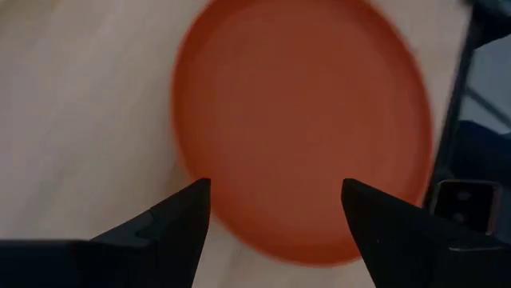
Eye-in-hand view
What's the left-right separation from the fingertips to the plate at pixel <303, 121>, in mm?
The sideways correction needed to align the end effector with the plate at pixel <303, 121> is 23 millimeters to the right.
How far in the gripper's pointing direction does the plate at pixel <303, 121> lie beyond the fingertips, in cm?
Measured along the approach axis, the fingertips are short of the plate at pixel <303, 121> by 8.8 centimeters.
